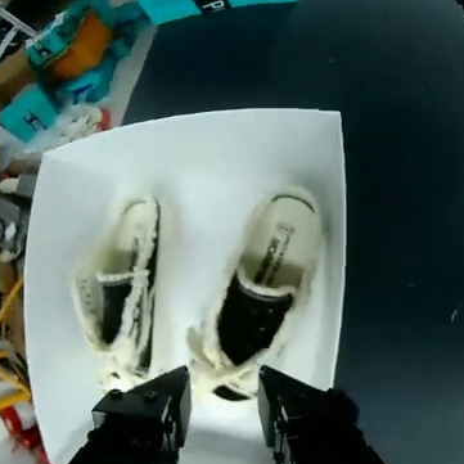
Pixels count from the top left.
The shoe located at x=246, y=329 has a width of 7.0 cm.
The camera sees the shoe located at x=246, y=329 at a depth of 24.1 cm.
